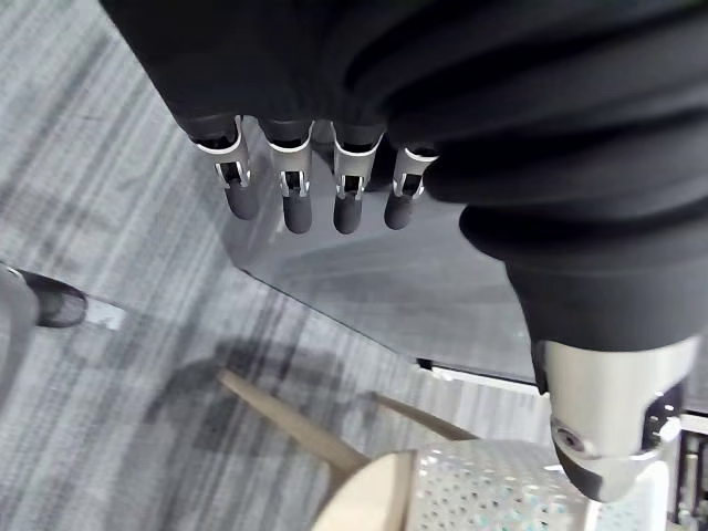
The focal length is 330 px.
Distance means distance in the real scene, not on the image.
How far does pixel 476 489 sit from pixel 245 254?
535mm

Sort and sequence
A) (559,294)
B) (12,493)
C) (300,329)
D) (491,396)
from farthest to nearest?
(491,396)
(300,329)
(12,493)
(559,294)

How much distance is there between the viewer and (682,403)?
112mm

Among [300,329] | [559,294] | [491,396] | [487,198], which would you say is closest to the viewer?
[487,198]

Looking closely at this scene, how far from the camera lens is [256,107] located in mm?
80

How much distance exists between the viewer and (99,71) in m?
0.52

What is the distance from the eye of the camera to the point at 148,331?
55.5 centimetres

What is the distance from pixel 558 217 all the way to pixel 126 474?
2.310 feet

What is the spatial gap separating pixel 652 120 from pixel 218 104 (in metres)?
0.09

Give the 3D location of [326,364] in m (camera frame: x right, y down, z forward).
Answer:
(-0.082, 0.204, 0.764)

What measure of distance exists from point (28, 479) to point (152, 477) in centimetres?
16.1

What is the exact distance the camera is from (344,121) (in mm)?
78

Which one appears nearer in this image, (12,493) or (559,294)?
(559,294)

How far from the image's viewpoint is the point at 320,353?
2.475ft

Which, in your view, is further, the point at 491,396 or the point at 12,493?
the point at 491,396

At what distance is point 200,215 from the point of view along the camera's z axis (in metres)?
0.61

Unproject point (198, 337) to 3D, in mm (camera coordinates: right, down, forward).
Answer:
(-296, 112, 601)

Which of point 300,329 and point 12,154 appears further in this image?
point 300,329

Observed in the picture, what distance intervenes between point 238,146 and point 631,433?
0.580 feet

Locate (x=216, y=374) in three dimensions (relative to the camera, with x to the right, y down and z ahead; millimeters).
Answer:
(-270, 183, 616)

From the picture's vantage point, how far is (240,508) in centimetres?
63.1

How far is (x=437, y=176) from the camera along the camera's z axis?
7.1 centimetres

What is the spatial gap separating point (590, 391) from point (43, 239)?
654 mm
